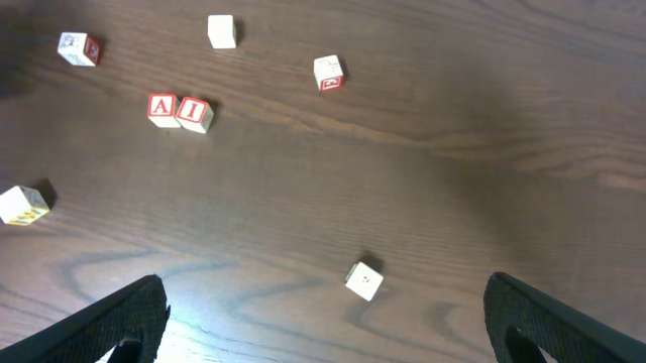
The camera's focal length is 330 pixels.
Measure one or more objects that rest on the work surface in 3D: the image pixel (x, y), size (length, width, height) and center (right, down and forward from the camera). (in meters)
white letter cube: [194, 114], [0.037, 0.034, 0.030], [-0.155, -0.079, 0.401] m
white letter cube: [163, 108], [0.033, 0.033, 0.030], [-0.192, -0.085, 0.401] m
white letter cube: [78, 48], [0.037, 0.029, 0.032], [-0.308, -0.166, 0.412] m
white letter cube: [328, 72], [0.034, 0.034, 0.030], [0.005, -0.138, 0.426] m
white letter cube: [221, 28], [0.035, 0.030, 0.031], [-0.132, -0.196, 0.431] m

